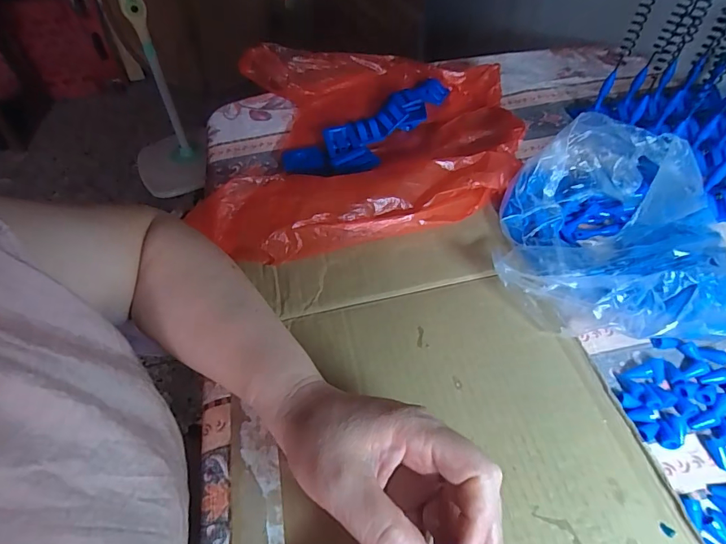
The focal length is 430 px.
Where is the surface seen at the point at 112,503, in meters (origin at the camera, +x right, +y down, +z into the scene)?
(-0.122, 0.111, 0.212)

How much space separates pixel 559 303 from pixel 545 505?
127mm

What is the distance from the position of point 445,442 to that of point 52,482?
17.6 centimetres

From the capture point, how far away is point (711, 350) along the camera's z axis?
320 millimetres

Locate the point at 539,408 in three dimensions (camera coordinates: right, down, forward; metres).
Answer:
(0.116, 0.088, 0.297)

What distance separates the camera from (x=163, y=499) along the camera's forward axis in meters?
0.239

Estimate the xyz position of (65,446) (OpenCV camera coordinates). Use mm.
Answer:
(-137, 79, 199)

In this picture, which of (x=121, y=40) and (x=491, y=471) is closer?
(x=491, y=471)

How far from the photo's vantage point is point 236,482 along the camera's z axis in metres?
0.277

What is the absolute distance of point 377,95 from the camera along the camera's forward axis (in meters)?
0.543

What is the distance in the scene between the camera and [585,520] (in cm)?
25.9

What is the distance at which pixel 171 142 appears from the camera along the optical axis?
1.664 m

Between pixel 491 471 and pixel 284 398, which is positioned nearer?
pixel 491 471

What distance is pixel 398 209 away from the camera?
381mm

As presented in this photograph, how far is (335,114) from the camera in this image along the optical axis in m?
0.527

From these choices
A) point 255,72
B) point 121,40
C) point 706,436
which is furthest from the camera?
point 121,40

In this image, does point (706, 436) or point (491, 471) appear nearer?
point (491, 471)

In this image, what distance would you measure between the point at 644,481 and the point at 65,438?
0.313 m

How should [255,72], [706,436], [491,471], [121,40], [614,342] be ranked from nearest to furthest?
[491,471] → [706,436] → [614,342] → [255,72] → [121,40]

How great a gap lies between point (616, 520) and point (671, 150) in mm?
261

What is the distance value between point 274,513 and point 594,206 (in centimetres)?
35.1

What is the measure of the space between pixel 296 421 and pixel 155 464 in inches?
3.28

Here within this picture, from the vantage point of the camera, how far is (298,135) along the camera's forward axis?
0.502 m
